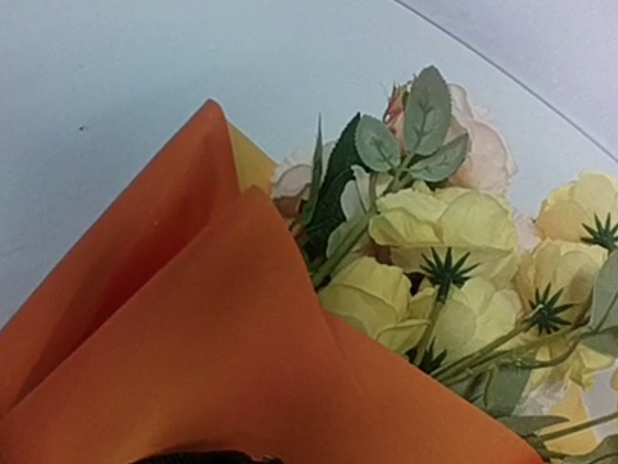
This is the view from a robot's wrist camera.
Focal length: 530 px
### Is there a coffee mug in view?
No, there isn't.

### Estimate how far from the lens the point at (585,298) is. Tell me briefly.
The depth is 0.182 m.

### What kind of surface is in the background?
A plain, pale bluish-white surface

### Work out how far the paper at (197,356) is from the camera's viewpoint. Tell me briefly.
Maybe 0.110 m.

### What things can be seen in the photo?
Yellow and pale pink flowers, green leaves, orange wrapping

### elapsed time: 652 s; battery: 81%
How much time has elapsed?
The elapsed time is 652 seconds.

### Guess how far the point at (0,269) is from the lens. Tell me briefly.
Approximately 0.201 m.

